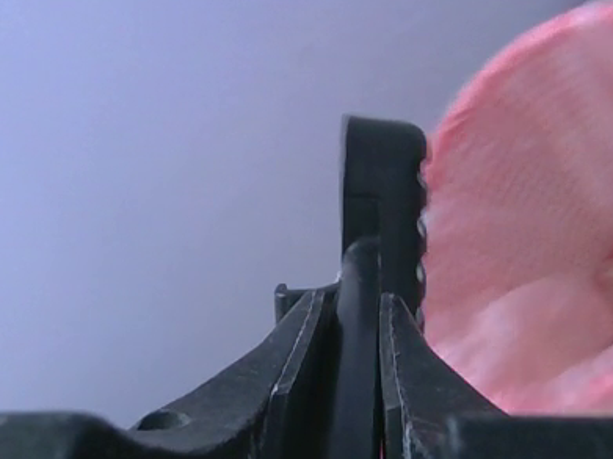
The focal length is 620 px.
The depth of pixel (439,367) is 97 millimeters.
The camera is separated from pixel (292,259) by 752 millimeters.
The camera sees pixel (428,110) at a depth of 712 millimeters.
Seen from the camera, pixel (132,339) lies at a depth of 739 millimeters.
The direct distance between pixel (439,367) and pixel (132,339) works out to 687 millimeters.
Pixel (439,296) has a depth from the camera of 441 millimeters.
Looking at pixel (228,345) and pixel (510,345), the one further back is pixel (228,345).
